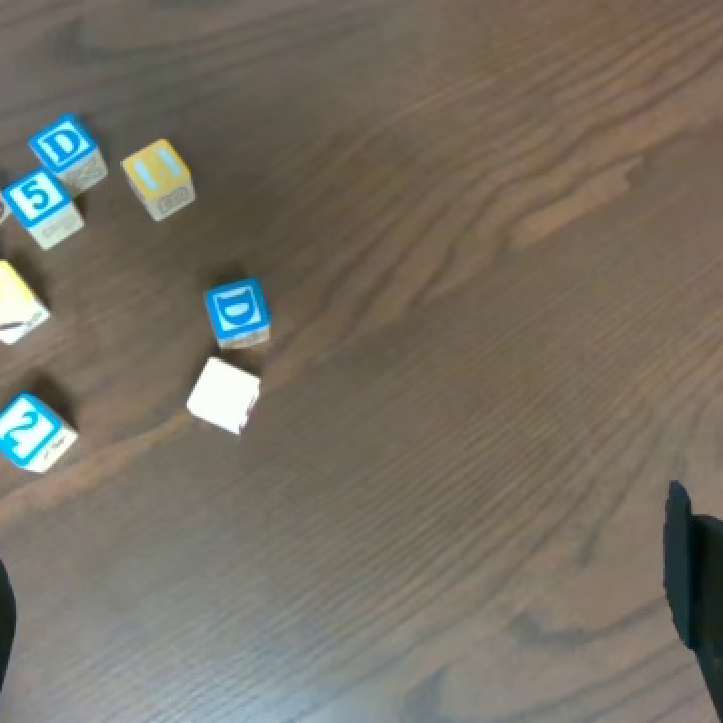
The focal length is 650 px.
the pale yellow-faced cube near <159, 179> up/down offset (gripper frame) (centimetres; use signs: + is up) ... 0.7
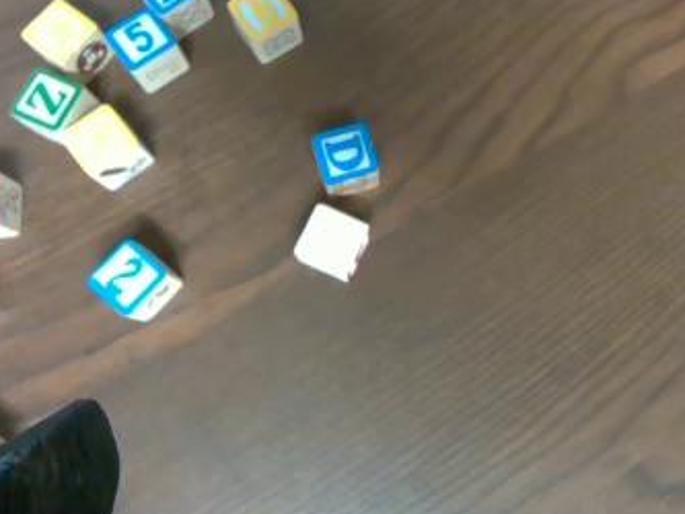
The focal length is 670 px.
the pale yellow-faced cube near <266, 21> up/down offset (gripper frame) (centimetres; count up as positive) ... 0.7
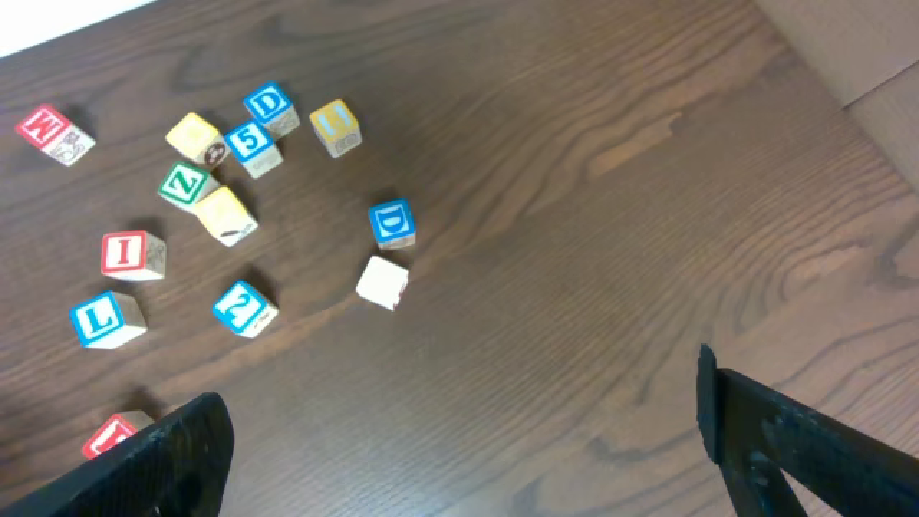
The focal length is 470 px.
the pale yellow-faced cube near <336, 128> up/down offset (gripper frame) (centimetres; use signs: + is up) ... 0.7
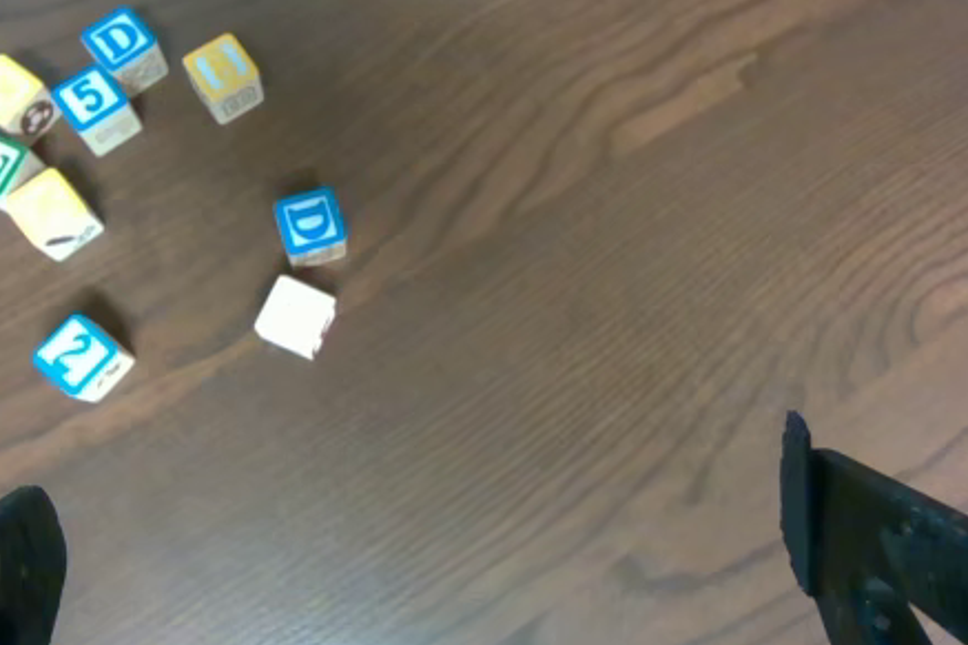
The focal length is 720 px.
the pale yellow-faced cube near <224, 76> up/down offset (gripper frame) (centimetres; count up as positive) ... 0.8
